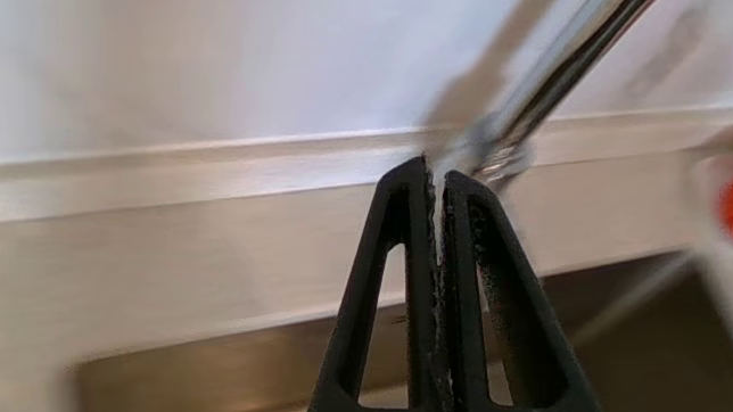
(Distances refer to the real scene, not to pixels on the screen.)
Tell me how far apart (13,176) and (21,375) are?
10.6cm

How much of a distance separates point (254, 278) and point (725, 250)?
0.407 m

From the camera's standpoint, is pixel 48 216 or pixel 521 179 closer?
pixel 48 216

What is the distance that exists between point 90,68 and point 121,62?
0.015 metres

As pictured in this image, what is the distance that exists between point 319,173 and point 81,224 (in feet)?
0.508

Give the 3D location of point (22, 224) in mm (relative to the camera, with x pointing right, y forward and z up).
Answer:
(-201, 430, -11)

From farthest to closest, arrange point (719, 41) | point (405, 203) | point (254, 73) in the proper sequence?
point (719, 41) > point (254, 73) > point (405, 203)

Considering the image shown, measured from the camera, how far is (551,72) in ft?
1.284

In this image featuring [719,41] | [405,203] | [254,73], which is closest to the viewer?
[405,203]

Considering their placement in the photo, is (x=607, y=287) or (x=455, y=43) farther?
(x=607, y=287)

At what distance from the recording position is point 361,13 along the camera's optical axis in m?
0.382

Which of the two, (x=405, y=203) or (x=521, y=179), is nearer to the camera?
(x=405, y=203)

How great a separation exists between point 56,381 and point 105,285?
6.3 centimetres

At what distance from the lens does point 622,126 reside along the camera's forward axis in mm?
625

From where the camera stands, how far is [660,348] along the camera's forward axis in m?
0.663

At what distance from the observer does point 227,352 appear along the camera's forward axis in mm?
466

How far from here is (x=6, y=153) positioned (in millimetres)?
384

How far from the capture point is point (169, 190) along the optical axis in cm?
45.6

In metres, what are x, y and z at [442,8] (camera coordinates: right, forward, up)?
(0.042, 0.401, 0.107)

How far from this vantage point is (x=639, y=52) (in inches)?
20.87

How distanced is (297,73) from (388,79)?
63 millimetres

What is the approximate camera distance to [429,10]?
1.310 ft

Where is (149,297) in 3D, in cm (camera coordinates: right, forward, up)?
(-12.7, 43.5, -5.4)
